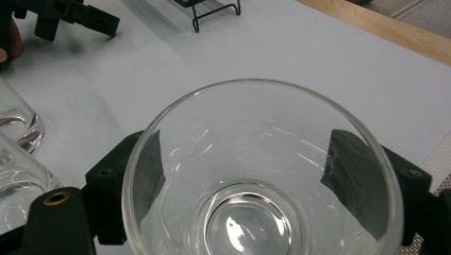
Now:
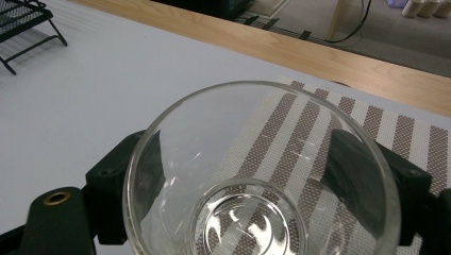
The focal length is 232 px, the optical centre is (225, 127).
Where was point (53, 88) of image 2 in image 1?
[231, 51]
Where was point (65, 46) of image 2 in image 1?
[237, 15]
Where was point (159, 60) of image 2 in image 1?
[332, 46]
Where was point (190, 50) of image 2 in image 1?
[366, 43]
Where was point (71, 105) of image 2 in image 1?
[250, 70]
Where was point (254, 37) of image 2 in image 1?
[432, 44]
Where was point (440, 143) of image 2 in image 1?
out of view
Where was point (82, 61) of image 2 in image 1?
[254, 31]
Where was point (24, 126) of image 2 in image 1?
[211, 79]
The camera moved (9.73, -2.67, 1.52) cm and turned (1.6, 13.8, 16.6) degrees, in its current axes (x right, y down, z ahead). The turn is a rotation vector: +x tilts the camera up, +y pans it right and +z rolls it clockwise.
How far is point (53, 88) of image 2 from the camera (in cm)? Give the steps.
In image 1: (231, 51)
Lens distortion: small
Without the rotation = (231, 51) rotated by (-1.6, -13.8, -16.6) degrees = (153, 65)
Disparity in x = 153 - 53 = 100 px
Pixels from centre = 153 - 225 = -72 px
Depth = (focal length * move right - pixels from centre * move ahead) / disparity = (232 * 9.73 - (-72) * 1.52) / 100 = (2257.36 - (-109.44)) / 100 = 2366.8 / 100 = 23.7 cm
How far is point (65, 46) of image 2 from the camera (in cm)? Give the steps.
In image 1: (237, 15)
Lens distortion: small
Without the rotation = (237, 15) rotated by (-1.6, -13.8, -16.6) degrees = (149, 29)
Disparity in x = 149 - 65 = 84 px
Pixels from centre = 149 - 225 = -76 px
Depth = (focal length * move right - pixels from centre * move ahead) / disparity = (232 * 9.73 - (-76) * 1.52) / 84 = (2257.36 - (-115.52)) / 84 = 2372.88 / 84 = 28.2 cm
